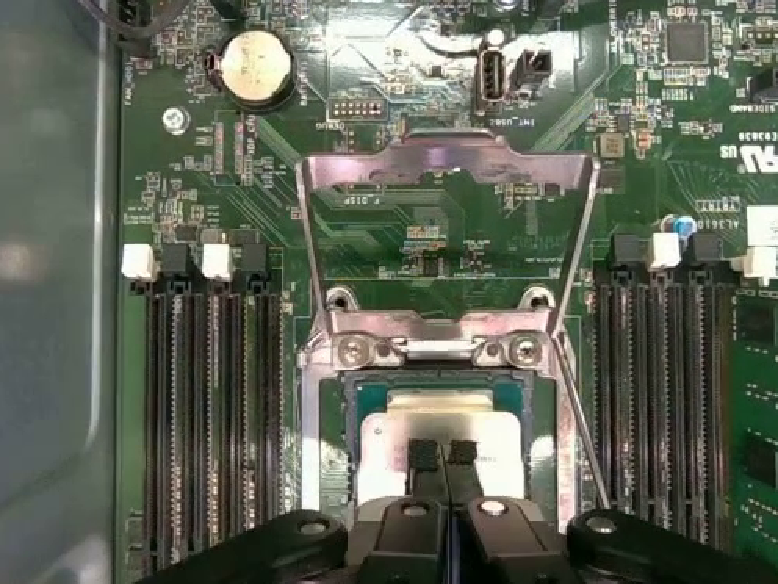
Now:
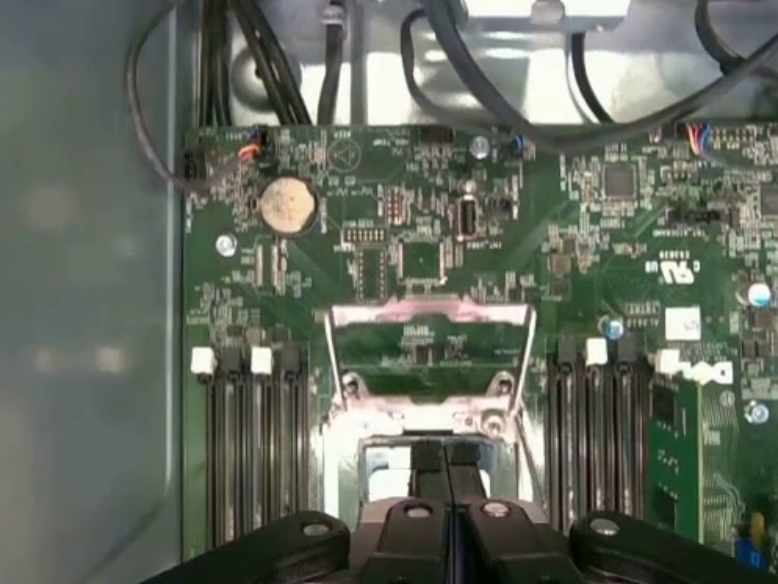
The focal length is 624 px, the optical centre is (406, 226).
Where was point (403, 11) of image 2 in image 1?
out of view
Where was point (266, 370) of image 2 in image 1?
[223, 273]
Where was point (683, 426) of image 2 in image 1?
out of view
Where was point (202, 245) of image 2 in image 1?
[145, 120]
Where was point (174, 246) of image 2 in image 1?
[107, 121]
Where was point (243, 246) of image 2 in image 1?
[198, 123]
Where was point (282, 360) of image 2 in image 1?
[245, 264]
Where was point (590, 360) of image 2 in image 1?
[658, 262]
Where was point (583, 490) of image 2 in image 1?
[642, 441]
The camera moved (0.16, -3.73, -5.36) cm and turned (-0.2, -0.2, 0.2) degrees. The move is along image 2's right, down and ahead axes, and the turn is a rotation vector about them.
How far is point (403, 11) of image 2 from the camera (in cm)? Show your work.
Same point in image 1: out of view, so can't triangulate
Depth ~ 24.7 cm
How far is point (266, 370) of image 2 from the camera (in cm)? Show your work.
Same point in image 1: (223, 273)
Lens distortion: small
With the camera's turn undone = (223, 273) rotated by (0.2, 0.2, -0.2) degrees = (226, 271)
Shift in y = 271 - 370 = -99 px
Pixels from centre = 271 - 226 = 45 px
Depth = (focal length * move down - pixels from centre * move ahead) / shift = (624 * (-3.73) - 45 * (-5.36)) / (-99) = (-2327.52 - (-241.2)) / (-99) = -2086.32 / (-99) = 21.1 cm
